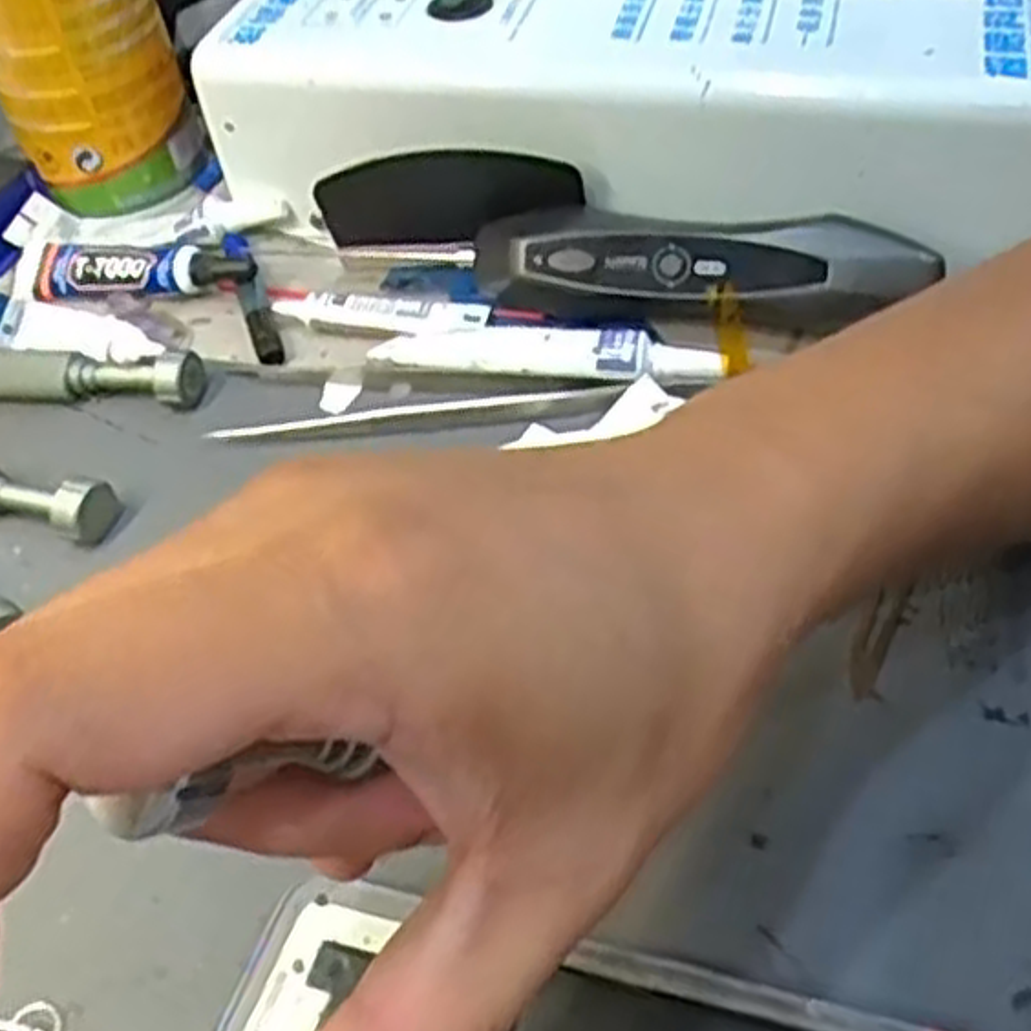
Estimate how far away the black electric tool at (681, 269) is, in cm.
36.2
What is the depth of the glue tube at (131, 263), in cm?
40.8
